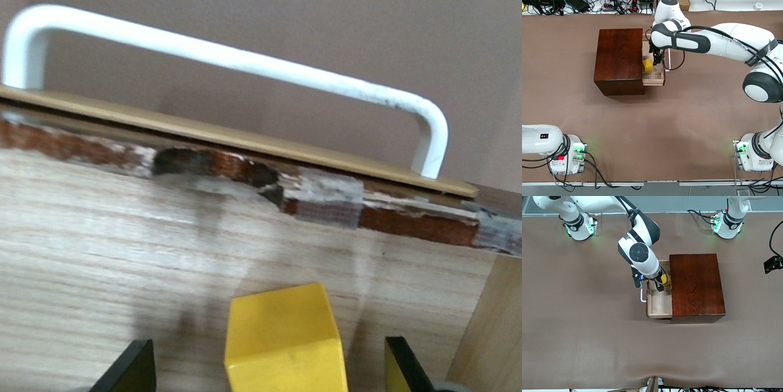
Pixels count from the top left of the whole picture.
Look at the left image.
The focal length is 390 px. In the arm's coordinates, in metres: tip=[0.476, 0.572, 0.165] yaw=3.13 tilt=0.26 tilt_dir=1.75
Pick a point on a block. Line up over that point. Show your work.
Block: at (286, 373)
Going straight down, the gripper lands at: (270, 345)
Gap right in the picture ≈ 0.006 m
Gap up in the picture ≈ -0.009 m
Picture right, in the arm's axes = (cos(yaw), sin(yaw)) = (cos(3.13), sin(3.13)) = (-1.000, 0.012)
Picture up, in the arm's axes = (-sin(yaw), cos(yaw)) = (-0.012, -1.000)
Move = gap right × picture right + gap up × picture up = 0.006 × (-1.000, 0.012) + (-0.009) × (-0.012, -1.000) = (-0.006, 0.009) m
New position = tip + move = (0.476, 0.572) + (-0.006, 0.009) = (0.470, 0.581) m
Length of the move = √((-0.006)² + 0.009²) = 0.011 m
Lined up before the move (within 0.02 m)? 0.011 < 0.02, so yes
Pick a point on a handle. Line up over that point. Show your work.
Handle: at (233, 55)
Going straight down, the gripper lands at: (270, 345)
Gap right in the picture ≈ -0.008 m
Gap up in the picture ≈ 0.114 m
Picture right, in the arm's axes = (cos(yaw), sin(yaw)) = (cos(3.13), sin(3.13)) = (-1.000, 0.012)
Picture up, in the arm's axes = (-sin(yaw), cos(yaw)) = (-0.012, -1.000)
Move = gap right × picture right + gap up × picture up = -0.008 × (-1.000, 0.012) + 0.114 × (-0.012, -1.000) = (0.007, -0.114) m
New position = tip + move = (0.476, 0.572) + (0.007, -0.114) = (0.483, 0.458) m
Length of the move = √(0.007² + (-0.114)²) = 0.114 m
Lined up before the move (within 0.02 m)? 0.114 ≥ 0.02, so no
